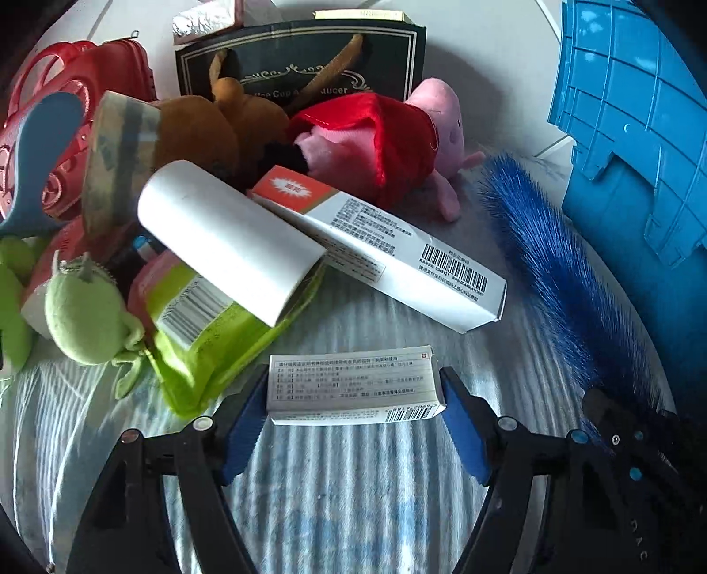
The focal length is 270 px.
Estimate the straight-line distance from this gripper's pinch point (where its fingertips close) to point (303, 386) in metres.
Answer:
0.034

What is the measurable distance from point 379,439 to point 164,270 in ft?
0.485

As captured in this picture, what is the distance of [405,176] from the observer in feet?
0.541

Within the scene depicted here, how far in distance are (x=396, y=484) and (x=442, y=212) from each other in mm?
198

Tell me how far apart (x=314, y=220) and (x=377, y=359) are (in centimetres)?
6.7

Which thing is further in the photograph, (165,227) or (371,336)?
(371,336)

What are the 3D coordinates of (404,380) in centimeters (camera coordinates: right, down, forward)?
(2.0, 3.3, 10.4)

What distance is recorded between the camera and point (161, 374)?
11.1 centimetres

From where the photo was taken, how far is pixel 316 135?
13.7 cm

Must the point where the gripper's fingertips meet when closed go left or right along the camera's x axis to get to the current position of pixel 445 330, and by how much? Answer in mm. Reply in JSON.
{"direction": "right", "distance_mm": 54}

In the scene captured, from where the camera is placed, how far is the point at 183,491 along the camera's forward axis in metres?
0.045

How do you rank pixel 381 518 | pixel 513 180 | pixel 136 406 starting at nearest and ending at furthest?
pixel 381 518
pixel 136 406
pixel 513 180

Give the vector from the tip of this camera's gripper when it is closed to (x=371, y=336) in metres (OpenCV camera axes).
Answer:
(0.010, -0.014, 0.017)

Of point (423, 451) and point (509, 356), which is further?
point (509, 356)

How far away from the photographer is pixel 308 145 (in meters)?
0.135

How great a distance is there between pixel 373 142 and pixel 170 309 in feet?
0.481

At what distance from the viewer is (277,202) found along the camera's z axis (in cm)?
12.0

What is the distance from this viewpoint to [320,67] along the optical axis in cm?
20.1

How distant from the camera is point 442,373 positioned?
10.6 centimetres

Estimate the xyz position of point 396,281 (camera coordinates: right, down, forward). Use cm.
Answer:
(2.1, -0.8, 13.0)

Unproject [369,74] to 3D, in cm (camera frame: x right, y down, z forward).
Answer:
(1.7, -23.4, 21.2)

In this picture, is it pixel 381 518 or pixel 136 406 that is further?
pixel 136 406

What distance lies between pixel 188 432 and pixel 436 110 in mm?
274

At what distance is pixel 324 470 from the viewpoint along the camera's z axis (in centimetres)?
10.3

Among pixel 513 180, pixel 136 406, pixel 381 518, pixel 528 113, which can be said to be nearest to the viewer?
pixel 381 518

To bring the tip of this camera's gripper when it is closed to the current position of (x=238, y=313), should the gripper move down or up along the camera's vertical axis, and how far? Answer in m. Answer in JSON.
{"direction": "up", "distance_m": 0.027}

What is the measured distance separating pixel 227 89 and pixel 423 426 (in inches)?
11.53
